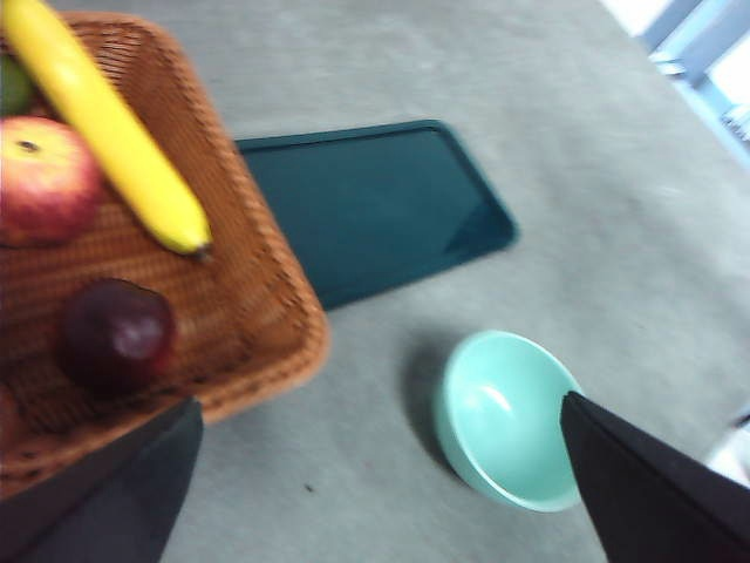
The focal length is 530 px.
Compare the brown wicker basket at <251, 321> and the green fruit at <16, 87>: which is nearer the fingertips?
the brown wicker basket
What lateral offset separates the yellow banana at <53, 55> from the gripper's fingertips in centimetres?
20.4cm to the left
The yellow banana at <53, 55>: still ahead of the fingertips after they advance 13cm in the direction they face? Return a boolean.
true
